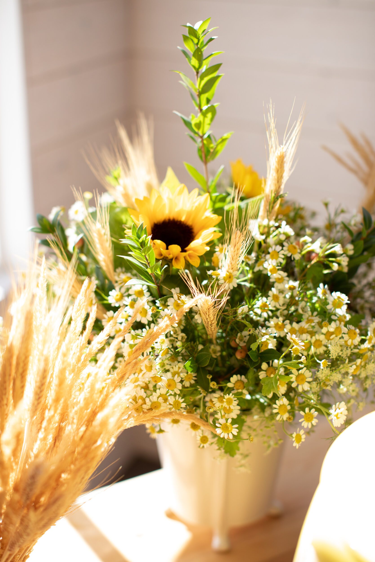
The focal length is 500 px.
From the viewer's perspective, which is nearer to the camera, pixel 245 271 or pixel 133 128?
pixel 245 271

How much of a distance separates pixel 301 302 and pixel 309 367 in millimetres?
66

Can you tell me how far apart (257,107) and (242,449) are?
0.90 metres

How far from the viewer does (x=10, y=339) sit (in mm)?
347

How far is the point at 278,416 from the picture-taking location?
48cm

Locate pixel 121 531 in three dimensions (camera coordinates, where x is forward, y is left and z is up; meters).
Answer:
(0.65, 0.09, -0.33)

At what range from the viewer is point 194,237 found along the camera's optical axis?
505 millimetres

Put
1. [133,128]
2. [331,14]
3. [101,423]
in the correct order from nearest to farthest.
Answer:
1. [101,423]
2. [331,14]
3. [133,128]

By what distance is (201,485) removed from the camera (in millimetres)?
593

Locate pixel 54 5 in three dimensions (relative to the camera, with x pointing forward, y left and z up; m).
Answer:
(1.05, 0.28, 0.58)

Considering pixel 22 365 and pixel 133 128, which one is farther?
pixel 133 128

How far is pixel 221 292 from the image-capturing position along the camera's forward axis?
46 centimetres

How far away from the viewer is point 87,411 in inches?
14.1

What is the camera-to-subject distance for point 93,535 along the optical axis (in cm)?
64

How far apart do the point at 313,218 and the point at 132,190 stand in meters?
0.28

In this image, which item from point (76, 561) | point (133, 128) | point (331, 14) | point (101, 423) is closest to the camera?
point (101, 423)

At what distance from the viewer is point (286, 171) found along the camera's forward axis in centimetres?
51

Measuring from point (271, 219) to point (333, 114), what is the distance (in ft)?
2.33

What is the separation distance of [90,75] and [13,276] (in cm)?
96

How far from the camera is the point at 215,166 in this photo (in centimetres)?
129

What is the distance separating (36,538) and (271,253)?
33 cm

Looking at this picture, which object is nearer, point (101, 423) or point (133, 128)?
point (101, 423)

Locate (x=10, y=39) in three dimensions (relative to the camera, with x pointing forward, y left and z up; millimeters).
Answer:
(989, 352, 482)
